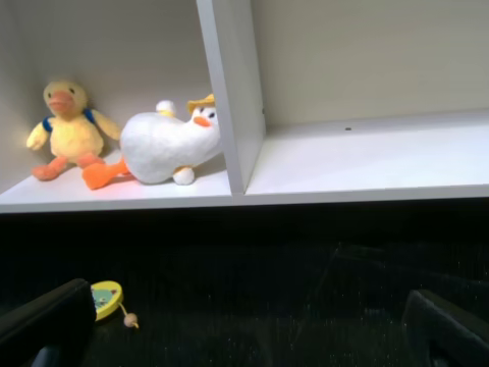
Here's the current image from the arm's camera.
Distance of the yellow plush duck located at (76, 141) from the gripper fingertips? 41.6 centimetres away.
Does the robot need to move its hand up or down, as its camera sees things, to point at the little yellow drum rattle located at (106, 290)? The gripper should go down.
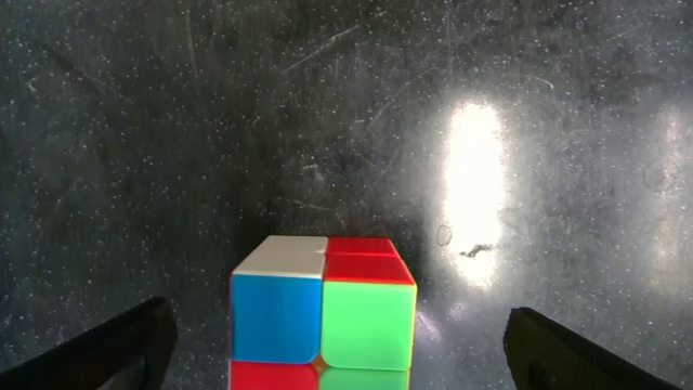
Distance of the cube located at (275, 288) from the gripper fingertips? 2.0 centimetres away.
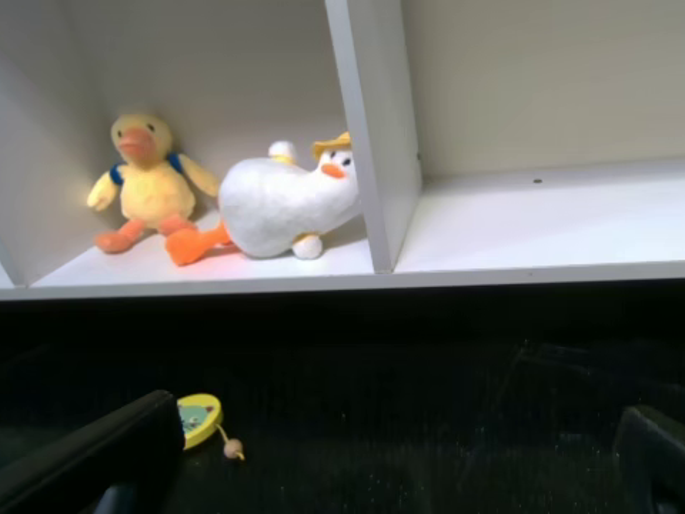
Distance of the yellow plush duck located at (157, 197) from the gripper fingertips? 41.6 centimetres away.
